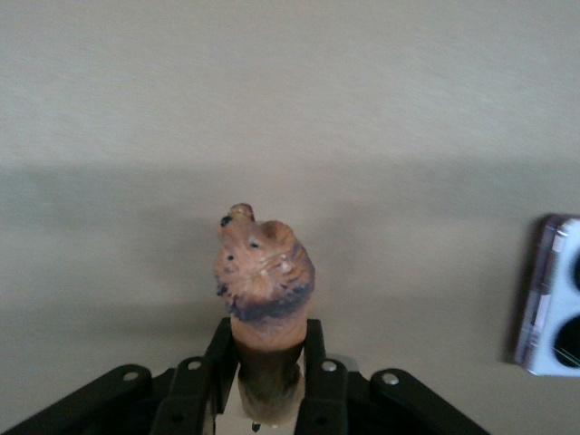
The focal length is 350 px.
Q1. distance from the small reddish-brown lion statue at pixel <263, 281> to the spot at <561, 154>? A rough figure will do.
A1. approx. 17 centimetres

Q2. In this image, which is closer: the small reddish-brown lion statue at pixel <263, 281> or the spot at <309, 217>?
A2. the small reddish-brown lion statue at pixel <263, 281>

Q3. What is the depth value of the spot at <340, 109>? A rough figure will do.
A3. approx. 17 centimetres

